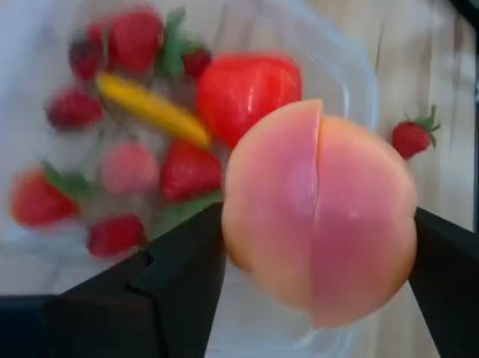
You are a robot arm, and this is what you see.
Q1. Applying a synthetic depth-of-field filter focused right near the lens, which would lose less detail, the peach ball at x=319, y=227 or the red berry at x=116, y=235?
A1. the peach ball

Q2. To carry something from the red berry at x=116, y=235 over to the peach ball at x=319, y=227, which direction in the camera image does the arm travel, right or left?
A2. right

Q3. Suppose the peach ball at x=319, y=227 stays put and the red berry at x=116, y=235 is blown away from it. Would the red berry at x=116, y=235 drift to the right in the photo?
A3. no

Q4. If you ran a tape measure from the lens to each object, which of the red berry at x=116, y=235 or the peach ball at x=319, y=227 would give the larger reading?
A4. the red berry

